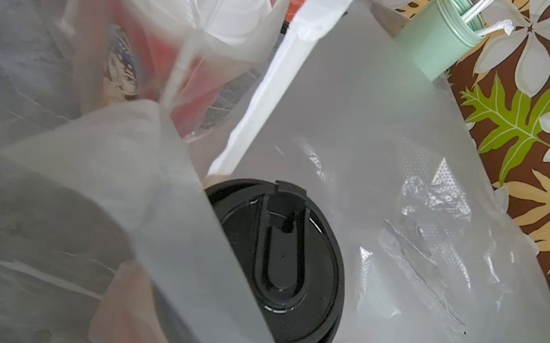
How much is the distance from the point at (358, 156) to the point at (460, 63)? Report lengths in cm. Reply in plain English.
Answer: The distance is about 52.1 cm.
Camera distance of the point at (532, 230)? Report lengths in cm. Reply in plain English.
Answer: I'd estimate 66.7 cm.
For this image, determine the depth of the point at (405, 49). Report lengths in cm. Reply in plain English.
Answer: I'd say 61.2 cm.
